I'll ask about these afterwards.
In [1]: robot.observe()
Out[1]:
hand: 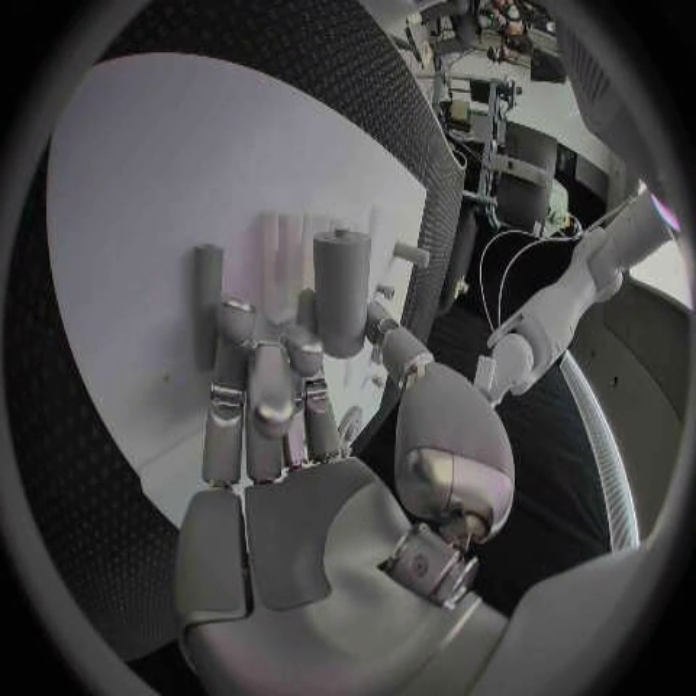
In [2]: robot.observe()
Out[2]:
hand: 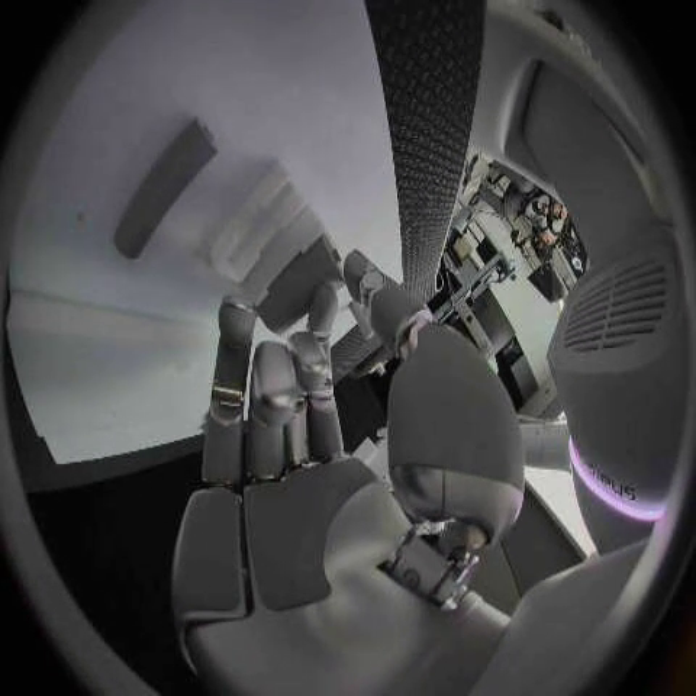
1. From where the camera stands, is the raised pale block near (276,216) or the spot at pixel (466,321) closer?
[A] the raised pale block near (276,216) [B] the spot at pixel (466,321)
[A]
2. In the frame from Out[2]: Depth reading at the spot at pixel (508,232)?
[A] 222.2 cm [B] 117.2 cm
[A]
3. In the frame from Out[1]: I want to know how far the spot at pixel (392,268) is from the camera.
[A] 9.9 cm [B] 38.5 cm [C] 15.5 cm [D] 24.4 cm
[D]
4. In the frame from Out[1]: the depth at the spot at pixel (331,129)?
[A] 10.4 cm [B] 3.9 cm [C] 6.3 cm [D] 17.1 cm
[A]
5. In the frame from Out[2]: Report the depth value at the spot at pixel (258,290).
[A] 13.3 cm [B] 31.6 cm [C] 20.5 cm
[A]
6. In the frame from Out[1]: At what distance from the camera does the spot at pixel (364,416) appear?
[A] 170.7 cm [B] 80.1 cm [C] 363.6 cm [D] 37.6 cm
[D]
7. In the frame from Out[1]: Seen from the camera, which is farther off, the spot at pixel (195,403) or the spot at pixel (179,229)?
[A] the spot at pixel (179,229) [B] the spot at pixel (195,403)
[B]
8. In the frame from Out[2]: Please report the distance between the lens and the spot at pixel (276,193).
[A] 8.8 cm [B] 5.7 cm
[A]
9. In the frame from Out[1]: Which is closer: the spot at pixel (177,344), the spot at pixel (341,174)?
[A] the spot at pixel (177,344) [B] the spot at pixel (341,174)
[A]
